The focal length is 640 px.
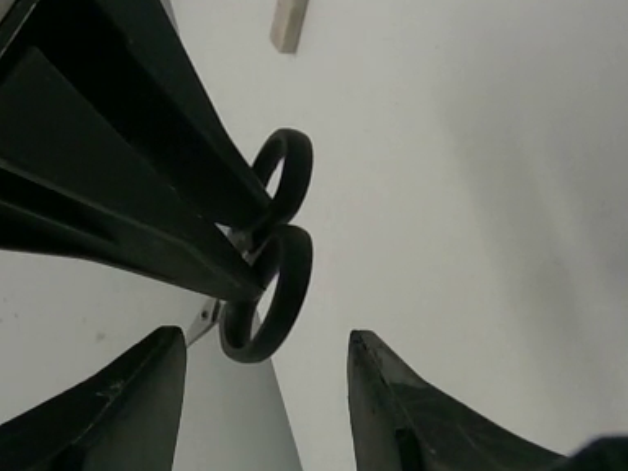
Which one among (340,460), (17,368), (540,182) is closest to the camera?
(540,182)

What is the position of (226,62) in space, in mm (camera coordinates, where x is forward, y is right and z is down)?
(557, -76, -148)

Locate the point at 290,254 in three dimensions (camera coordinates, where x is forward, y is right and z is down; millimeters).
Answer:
(144, -5, 4)

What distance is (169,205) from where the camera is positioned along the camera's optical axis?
5.37 inches

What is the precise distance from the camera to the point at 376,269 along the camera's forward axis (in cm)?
38.5

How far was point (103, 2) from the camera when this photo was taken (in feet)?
0.421

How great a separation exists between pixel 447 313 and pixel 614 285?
0.104 meters

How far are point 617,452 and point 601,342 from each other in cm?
23.2

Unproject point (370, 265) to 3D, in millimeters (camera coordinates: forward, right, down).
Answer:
(391, 34, 19)

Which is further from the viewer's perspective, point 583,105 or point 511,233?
point 511,233

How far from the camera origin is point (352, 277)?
412 millimetres

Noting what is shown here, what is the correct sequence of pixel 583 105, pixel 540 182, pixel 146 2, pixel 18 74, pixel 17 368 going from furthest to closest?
pixel 17 368 > pixel 540 182 > pixel 583 105 > pixel 146 2 > pixel 18 74

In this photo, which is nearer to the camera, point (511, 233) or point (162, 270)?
point (162, 270)

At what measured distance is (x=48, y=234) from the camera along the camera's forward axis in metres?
0.149

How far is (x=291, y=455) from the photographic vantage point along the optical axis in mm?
614

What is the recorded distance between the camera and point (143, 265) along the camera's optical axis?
15.4 centimetres

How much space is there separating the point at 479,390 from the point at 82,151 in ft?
0.817

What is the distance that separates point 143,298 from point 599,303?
1.555ft

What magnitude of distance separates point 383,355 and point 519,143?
0.571 ft

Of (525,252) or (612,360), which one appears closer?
(612,360)

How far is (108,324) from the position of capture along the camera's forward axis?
60.7cm

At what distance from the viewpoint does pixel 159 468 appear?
116mm

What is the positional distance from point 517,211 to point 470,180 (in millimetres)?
32
